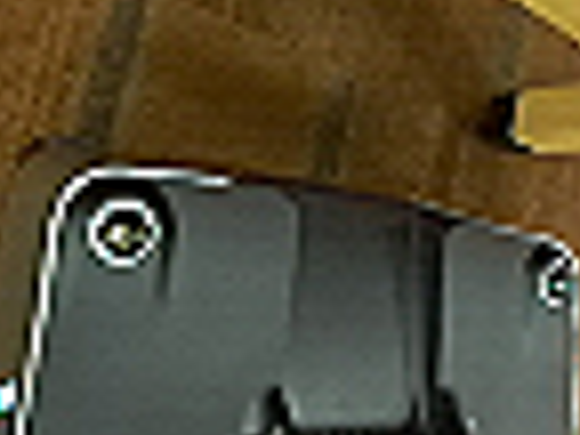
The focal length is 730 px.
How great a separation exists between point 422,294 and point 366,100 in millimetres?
378

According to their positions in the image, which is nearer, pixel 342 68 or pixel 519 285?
pixel 519 285

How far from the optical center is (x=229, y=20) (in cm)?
97.5

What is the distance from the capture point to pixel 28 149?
875 millimetres

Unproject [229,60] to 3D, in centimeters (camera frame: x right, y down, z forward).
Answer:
(-7.9, -21.1, 97.9)

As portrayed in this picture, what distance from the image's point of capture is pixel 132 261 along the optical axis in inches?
25.44

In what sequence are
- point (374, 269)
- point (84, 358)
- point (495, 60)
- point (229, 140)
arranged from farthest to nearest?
point (495, 60) → point (229, 140) → point (374, 269) → point (84, 358)

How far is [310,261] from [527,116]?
523mm

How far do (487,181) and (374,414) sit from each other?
53.9cm

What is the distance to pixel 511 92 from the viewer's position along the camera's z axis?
120.0cm

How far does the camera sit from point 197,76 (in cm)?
95.9

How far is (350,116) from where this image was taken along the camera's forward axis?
1066mm

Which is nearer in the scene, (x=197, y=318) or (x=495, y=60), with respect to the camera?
(x=197, y=318)

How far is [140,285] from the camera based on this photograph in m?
0.655

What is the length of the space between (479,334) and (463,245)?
10.3 cm

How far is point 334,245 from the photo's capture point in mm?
764

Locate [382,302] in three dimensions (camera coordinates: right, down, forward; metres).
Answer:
(0.099, 0.089, 0.780)

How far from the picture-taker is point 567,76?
49.42 inches

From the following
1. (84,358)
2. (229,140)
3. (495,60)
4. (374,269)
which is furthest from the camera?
(495,60)

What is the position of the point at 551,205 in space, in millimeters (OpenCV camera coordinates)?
(463, -20, 1251)

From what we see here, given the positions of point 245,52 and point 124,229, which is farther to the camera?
point 245,52

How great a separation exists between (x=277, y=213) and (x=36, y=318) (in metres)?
0.227

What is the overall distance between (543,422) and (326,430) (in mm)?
287
